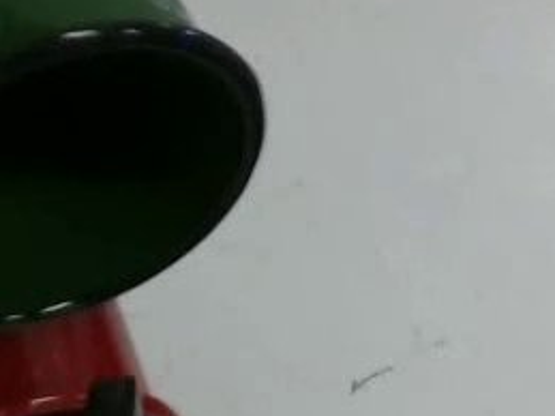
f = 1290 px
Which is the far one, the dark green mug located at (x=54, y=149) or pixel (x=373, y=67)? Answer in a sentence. Between pixel (x=373, y=67) and the dark green mug located at (x=54, y=149), the one that lies farther from the camera is pixel (x=373, y=67).
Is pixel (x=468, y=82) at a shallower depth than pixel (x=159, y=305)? No.
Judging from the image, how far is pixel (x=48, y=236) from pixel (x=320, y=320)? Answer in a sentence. Between pixel (x=48, y=236) and pixel (x=320, y=320), the distance is 250 millimeters.
